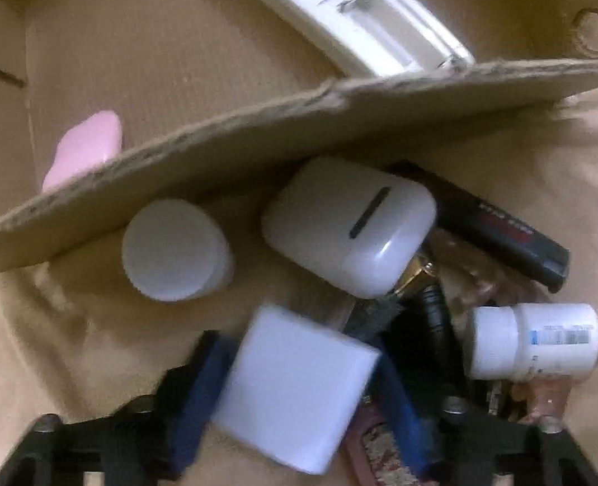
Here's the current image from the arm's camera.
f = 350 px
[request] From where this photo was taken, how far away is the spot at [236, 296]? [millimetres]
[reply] The camera is 126 mm from the spot at [236, 296].
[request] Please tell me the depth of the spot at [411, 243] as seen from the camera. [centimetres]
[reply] About 10.6 cm.
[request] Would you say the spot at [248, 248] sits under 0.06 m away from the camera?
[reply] No.
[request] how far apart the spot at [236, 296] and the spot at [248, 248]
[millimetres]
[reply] approx 19 mm
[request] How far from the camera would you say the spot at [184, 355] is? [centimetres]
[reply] Around 12.2 cm.
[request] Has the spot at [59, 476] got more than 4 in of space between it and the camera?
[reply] No.
